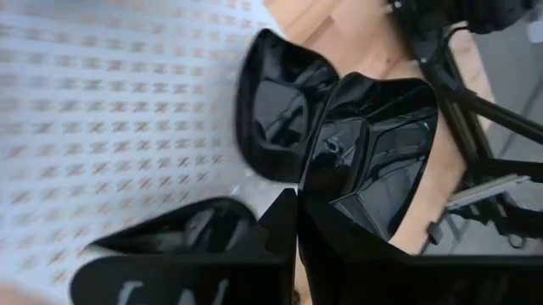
Give me the direct distance from the rounded plate at x=276, y=110 to pixel x=140, y=50.
a) 8.4 cm
b) 5.6 cm
c) 12.4 cm
d) 3.8 cm
a) 8.4 cm
Given pixel x=444, y=163 and pixel x=99, y=89, return the one farther from the camera.
a) pixel x=99, y=89
b) pixel x=444, y=163
b) pixel x=444, y=163
Of the rounded plate at x=276, y=110 and pixel x=456, y=80, which has the smaller depth?
a) the rounded plate at x=276, y=110
b) pixel x=456, y=80
a) the rounded plate at x=276, y=110
In this picture, how far from the camera is pixel x=157, y=135?
a) 16.2 cm
b) 33.5 cm
a) 16.2 cm
Give me the depth of pixel x=253, y=52.
a) 16.0 cm
b) 29.1 cm
a) 16.0 cm
How far into the scene is pixel x=90, y=220, counting from the camera?
a) 14.9 cm
b) 8.4 cm
c) 4.7 cm
d) 26.5 cm
a) 14.9 cm
